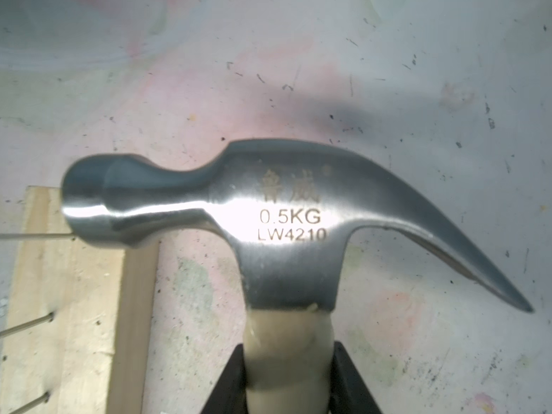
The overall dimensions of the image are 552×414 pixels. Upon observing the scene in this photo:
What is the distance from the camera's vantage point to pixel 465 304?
0.18 m

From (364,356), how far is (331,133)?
17.4 centimetres

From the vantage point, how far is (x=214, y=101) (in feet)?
0.73

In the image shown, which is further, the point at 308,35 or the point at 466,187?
the point at 308,35

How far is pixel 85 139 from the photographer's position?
0.23 meters

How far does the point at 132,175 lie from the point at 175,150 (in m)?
0.16

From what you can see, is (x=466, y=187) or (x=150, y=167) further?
(x=466, y=187)

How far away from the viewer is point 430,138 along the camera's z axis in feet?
0.67

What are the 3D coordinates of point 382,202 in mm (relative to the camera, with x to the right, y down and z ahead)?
(29, -1, 64)

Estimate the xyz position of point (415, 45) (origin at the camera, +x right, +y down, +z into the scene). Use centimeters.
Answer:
(12.5, -13.4, 21.5)

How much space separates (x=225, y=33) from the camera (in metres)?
0.23

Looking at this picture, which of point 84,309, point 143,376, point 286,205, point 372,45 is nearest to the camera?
point 286,205

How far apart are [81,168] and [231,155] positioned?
1.77 inches

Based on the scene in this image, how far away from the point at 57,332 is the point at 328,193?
21.4 cm

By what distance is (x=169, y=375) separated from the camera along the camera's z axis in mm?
192

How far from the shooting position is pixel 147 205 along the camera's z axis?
0.226 ft

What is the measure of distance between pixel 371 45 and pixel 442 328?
0.23 meters

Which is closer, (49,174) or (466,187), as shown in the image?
(466,187)

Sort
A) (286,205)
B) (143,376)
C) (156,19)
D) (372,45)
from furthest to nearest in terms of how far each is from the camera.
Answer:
(156,19) → (372,45) → (143,376) → (286,205)

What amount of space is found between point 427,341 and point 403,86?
0.20 meters

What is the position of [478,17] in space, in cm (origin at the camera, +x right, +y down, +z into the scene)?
(18.1, -15.7, 21.3)

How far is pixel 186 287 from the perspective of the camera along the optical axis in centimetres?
20.0

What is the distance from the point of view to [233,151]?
0.07 meters
